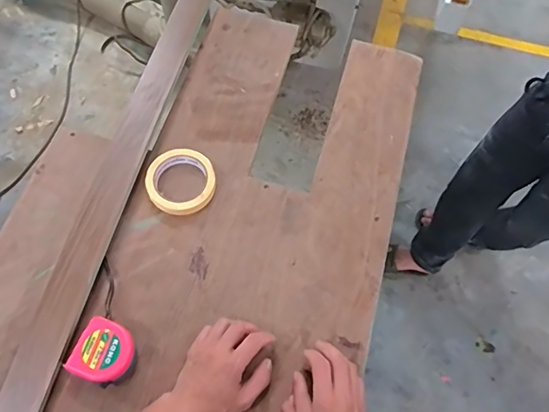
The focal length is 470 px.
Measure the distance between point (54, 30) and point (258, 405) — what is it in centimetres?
182.6

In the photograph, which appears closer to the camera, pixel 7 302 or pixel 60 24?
pixel 7 302

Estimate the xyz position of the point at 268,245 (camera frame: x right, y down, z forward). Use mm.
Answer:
(-10, 57, 687)

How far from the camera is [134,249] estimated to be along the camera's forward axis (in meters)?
0.672

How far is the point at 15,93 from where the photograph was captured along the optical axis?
5.701 ft

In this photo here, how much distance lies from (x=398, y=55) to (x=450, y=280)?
0.970 m

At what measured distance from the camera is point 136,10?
1.844 m

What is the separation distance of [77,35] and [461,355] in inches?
72.06

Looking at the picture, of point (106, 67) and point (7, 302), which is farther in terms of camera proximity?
point (106, 67)

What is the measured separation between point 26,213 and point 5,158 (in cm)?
116.6

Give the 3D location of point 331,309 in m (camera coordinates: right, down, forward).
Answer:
(0.077, 0.141, 0.655)

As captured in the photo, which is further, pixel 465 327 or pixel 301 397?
pixel 465 327

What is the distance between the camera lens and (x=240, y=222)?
2.297 ft

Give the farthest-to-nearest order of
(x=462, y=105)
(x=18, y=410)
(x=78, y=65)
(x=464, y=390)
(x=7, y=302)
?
(x=462, y=105), (x=78, y=65), (x=464, y=390), (x=7, y=302), (x=18, y=410)

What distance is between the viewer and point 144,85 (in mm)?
762

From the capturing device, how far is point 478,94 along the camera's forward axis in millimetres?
1992

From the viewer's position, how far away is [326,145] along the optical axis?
2.531 feet

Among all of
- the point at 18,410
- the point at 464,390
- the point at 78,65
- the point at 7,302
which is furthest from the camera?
the point at 78,65

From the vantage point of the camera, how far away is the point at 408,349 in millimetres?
1561

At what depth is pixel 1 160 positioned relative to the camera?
1644 mm

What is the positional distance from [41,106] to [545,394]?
1967 millimetres

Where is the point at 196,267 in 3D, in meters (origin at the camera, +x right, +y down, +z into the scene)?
(-0.111, 0.086, 0.666)

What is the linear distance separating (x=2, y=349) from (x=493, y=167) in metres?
1.094
